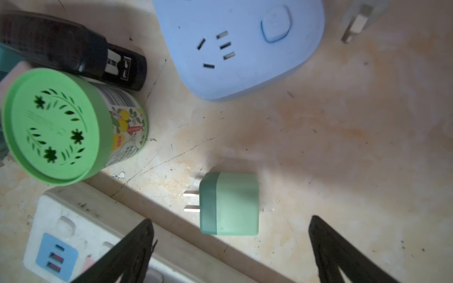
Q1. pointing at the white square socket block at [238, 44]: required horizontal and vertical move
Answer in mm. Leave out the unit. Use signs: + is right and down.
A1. [7, -92]

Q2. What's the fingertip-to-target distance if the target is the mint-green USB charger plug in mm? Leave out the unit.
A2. 25

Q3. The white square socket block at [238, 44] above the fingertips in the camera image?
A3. yes

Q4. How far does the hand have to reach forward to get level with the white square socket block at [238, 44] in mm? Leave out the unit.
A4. 51

